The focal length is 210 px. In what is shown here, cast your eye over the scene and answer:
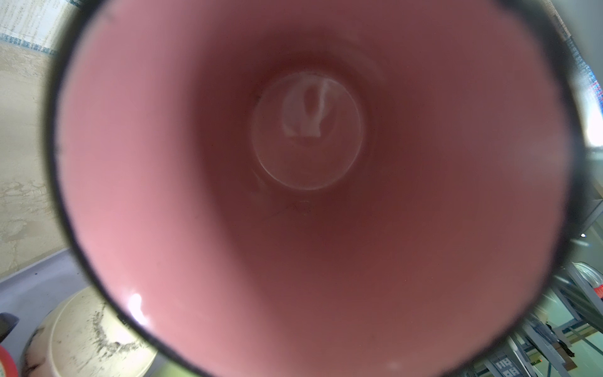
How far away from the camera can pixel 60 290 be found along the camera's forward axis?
24.0 cm

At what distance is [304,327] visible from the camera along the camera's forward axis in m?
0.063

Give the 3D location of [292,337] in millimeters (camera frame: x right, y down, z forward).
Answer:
(1, 41, 60)

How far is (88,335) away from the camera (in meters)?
0.173

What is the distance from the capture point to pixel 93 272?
0.048 metres

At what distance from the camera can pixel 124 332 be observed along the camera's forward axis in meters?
0.190

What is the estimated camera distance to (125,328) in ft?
0.629

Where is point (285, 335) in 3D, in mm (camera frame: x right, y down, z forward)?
(-1, 41, 60)

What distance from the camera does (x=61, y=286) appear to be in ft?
0.795

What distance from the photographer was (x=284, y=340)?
5.9 cm

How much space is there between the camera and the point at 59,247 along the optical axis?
266 millimetres
